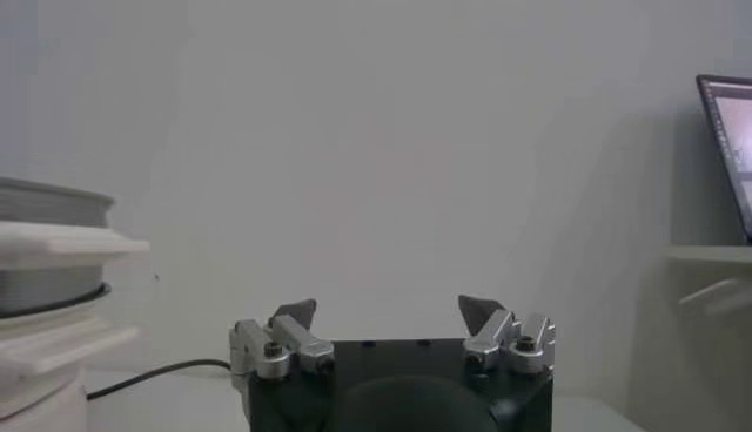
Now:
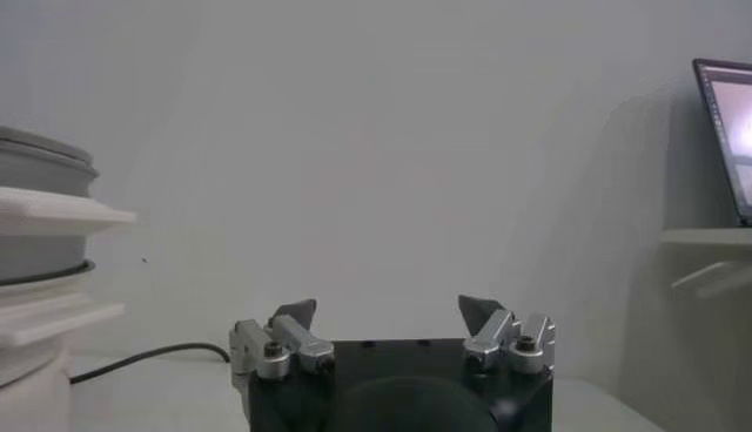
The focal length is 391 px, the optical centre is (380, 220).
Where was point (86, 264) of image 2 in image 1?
[102, 288]
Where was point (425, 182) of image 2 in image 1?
[430, 200]
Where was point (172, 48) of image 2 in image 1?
[183, 72]
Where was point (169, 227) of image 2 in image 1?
[180, 245]
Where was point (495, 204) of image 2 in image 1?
[499, 221]
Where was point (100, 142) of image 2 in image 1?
[114, 163]
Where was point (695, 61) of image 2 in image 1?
[698, 77]
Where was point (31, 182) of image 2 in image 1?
[52, 216]
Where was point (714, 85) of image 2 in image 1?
[719, 101]
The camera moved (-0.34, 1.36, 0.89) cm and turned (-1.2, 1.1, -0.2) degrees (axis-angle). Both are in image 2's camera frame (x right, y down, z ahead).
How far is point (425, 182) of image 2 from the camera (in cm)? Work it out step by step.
Match in image 1: (430, 200)
Lens distortion: small
Corrected for the turn = (430, 200) rotated by (1.2, -1.1, 0.2) degrees = (423, 192)
Disparity in y = 192 - 182 = 10 px
Pixels from centre = 192 - 220 = -28 px
Depth = (focal length × move down - pixels from centre × move ahead) / disparity = (391 × 1.36 - (-28) × 0.89) / 10 = (531.76 - (-24.92)) / 10 = 556.68 / 10 = 55.7 cm
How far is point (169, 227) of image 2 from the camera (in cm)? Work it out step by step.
Match in image 1: (180, 245)
Lens distortion: small
Corrected for the turn = (180, 245) rotated by (1.2, -1.1, 0.2) degrees = (171, 236)
Disparity in y = 236 - 227 = 9 px, too small to triangulate
Depth ≈ 52.9 cm
